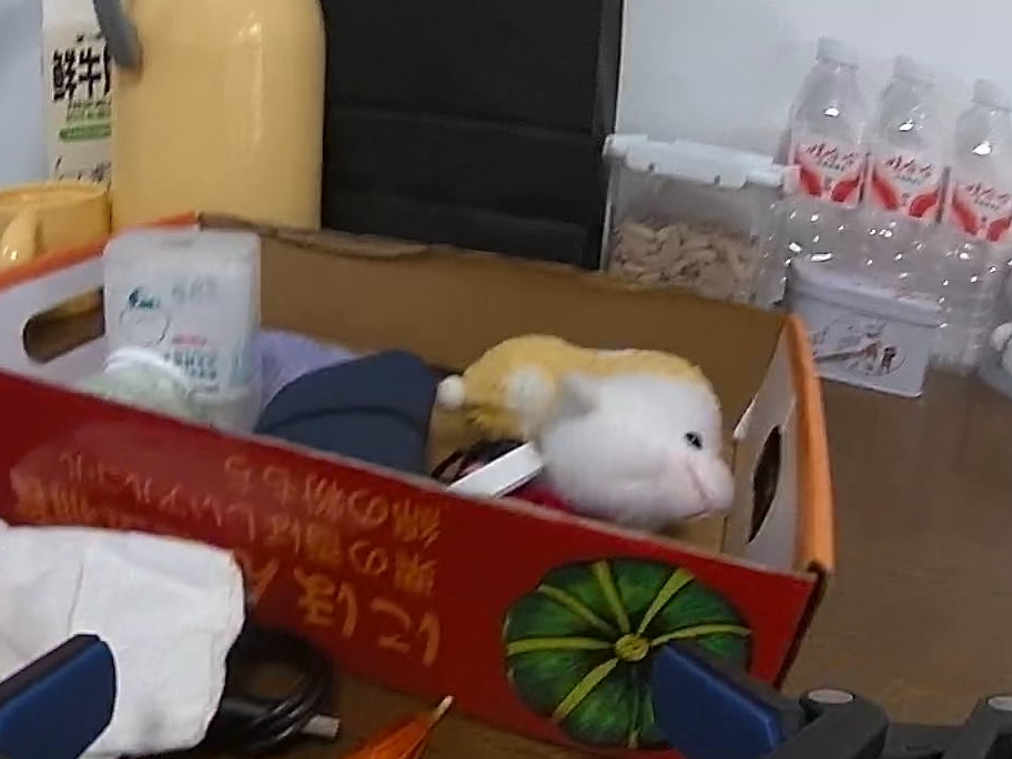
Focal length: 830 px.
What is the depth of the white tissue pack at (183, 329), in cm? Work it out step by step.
True size ≈ 6.5 cm
Endpoints: (105, 329), (259, 329)
Size in pixels = 259 − 105 = 154 px
Distance = focal length × true size ÷ size in pixels = 830 × 6.5 ÷ 154 = 35.0 cm
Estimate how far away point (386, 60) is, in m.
0.54
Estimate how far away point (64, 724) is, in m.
0.11
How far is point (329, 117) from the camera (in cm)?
56.9
